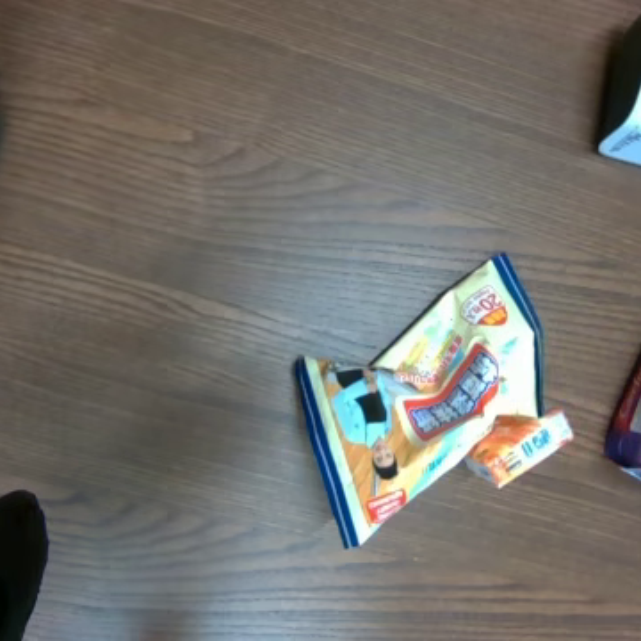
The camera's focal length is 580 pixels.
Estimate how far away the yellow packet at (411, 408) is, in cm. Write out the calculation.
Real size ~ 19.9 cm
Opposite edges: (317, 459), (542, 339)
Size in pixels = sqrt((542 - 317)**2 + (459 - 339)**2) = 255 px
Distance from the camera = focal length * real size / size in pixels = 580 * 19.9 / 255 = 45.3 cm
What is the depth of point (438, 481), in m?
0.471
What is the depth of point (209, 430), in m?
0.442
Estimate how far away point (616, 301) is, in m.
0.504
